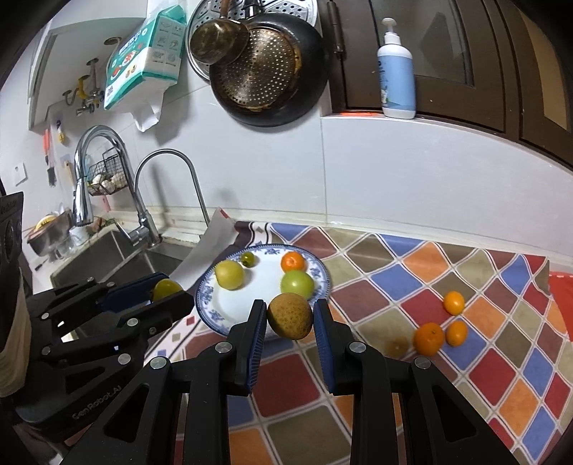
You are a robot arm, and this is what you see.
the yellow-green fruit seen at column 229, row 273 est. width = 4.6 cm.
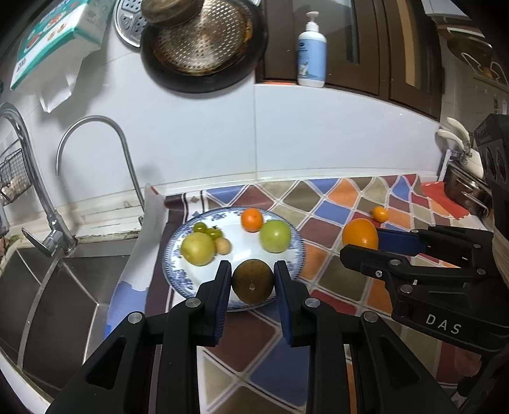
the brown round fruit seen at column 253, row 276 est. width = 2.7 cm.
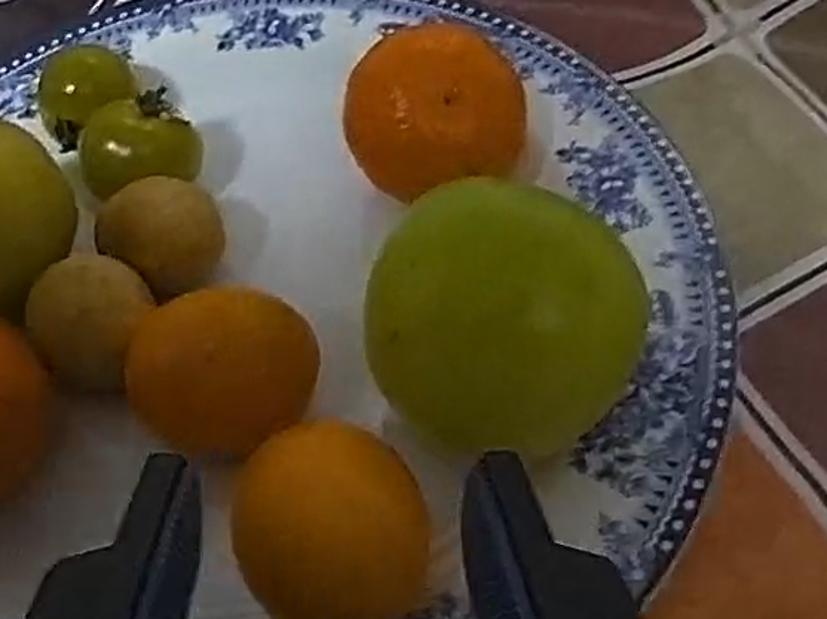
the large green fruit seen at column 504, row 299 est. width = 4.6 cm.
